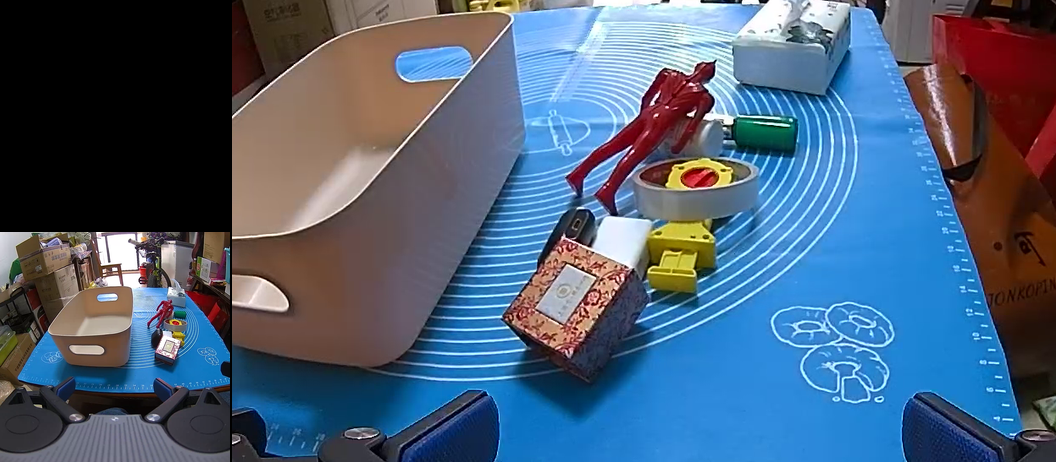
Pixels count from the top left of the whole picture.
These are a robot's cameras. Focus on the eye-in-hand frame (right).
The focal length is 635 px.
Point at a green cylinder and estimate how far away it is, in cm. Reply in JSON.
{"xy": [763, 132], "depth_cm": 49.0}
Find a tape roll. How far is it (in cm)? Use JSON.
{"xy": [697, 197], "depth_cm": 39.1}
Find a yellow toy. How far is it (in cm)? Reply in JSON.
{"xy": [679, 254], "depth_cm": 38.7}
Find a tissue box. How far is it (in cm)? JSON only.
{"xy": [791, 45], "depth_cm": 54.5}
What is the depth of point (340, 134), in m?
0.500
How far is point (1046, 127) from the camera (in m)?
0.925
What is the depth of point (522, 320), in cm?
32.0
